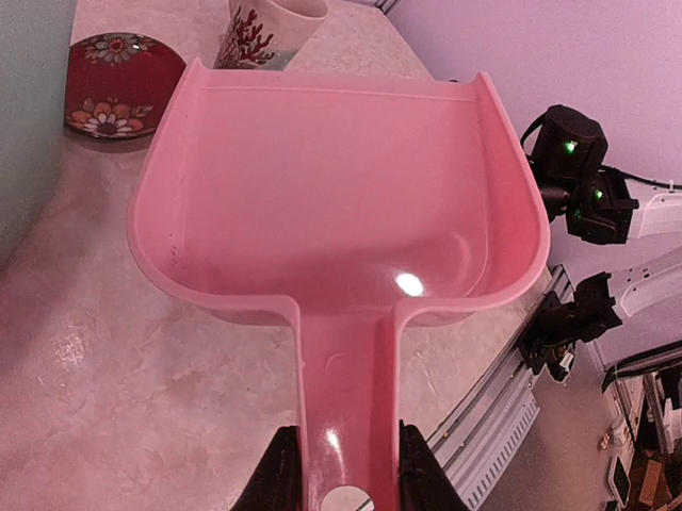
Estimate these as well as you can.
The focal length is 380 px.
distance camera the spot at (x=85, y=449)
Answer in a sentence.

The camera is separated from the spot at (x=85, y=449) by 20.4 centimeters.

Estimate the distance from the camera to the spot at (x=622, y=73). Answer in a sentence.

The estimated depth of the spot at (x=622, y=73) from the camera is 50.0 centimeters.

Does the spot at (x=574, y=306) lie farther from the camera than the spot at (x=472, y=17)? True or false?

false

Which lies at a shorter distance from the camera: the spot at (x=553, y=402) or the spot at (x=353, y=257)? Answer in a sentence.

Between the spot at (x=553, y=402) and the spot at (x=353, y=257), the one that comes first in depth is the spot at (x=353, y=257).

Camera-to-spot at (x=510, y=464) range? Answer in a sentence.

Relative to the camera, the spot at (x=510, y=464) sits at a depth of 42.4 centimeters.

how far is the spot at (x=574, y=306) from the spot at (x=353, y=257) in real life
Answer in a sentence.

distance from the spot at (x=353, y=257) to the spot at (x=574, y=306) is roughly 53.4 centimeters

